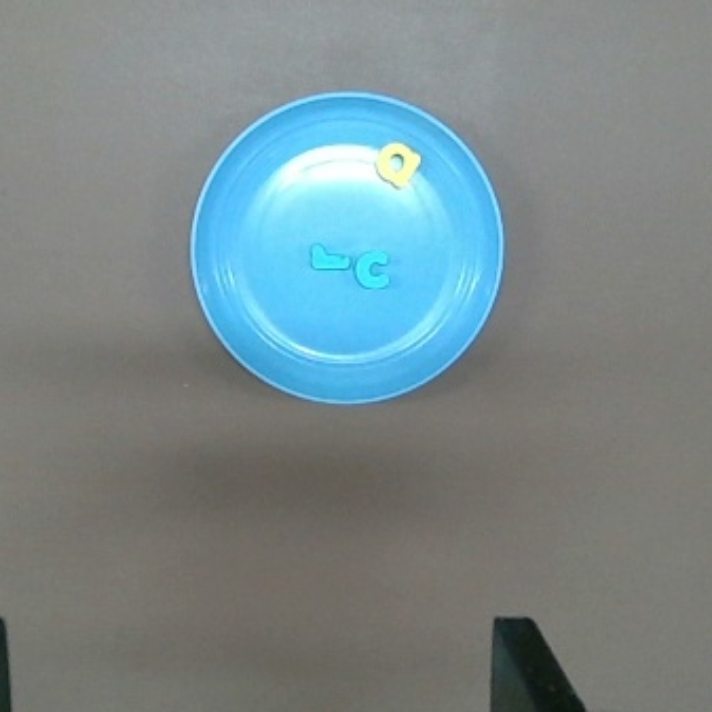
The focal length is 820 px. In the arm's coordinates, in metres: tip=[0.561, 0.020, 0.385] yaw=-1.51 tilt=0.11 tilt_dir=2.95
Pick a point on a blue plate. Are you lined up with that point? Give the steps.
Blue plate: at (347, 241)
Going straight down, the gripper lands at: (305, 305)
Offset right in the picture ~ 0.029 m
Offset up in the picture ~ 0.041 m
Picture right, in the arm's axes = (cos(yaw), sin(yaw)) = (cos(-1.51), sin(-1.51)) = (0.061, -0.998)
Picture up, in the arm's axes = (-sin(yaw), cos(yaw)) = (0.998, 0.061)
Move = offset right * picture right + offset up * picture up = 0.029 * (0.061, -0.998) + 0.041 * (0.998, 0.061) = (0.043, -0.026) m
New position = tip + move = (0.561, 0.020) + (0.043, -0.026) = (0.604, -0.006) m
Distance to move = sqrt(0.043**2 + (-0.026)**2) = 0.050 m
Lined up (within 0.02 m)? 0.050 >= 0.02, so no
